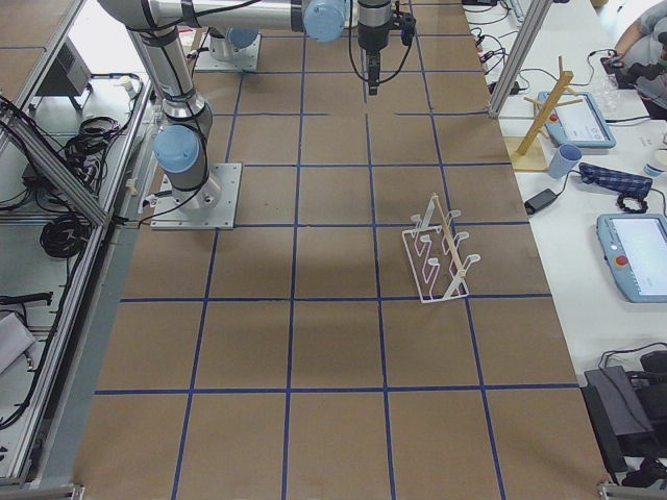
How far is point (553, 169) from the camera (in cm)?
132.7
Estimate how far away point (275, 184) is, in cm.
125.9
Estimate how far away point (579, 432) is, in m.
0.89
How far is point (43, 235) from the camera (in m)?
1.91
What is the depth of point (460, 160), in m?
1.30
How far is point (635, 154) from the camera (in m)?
1.41
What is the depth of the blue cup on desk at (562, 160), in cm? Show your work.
Edges: (550, 176), (575, 145)
Actual size: about 13.1 cm
Size in pixels = sqrt((575 - 550)^2 + (176 - 145)^2) = 40 px
Focal length: about 380 px
Distance = focal length * actual size / size in pixels = 380 * 13.1 / 40 = 124.5 cm
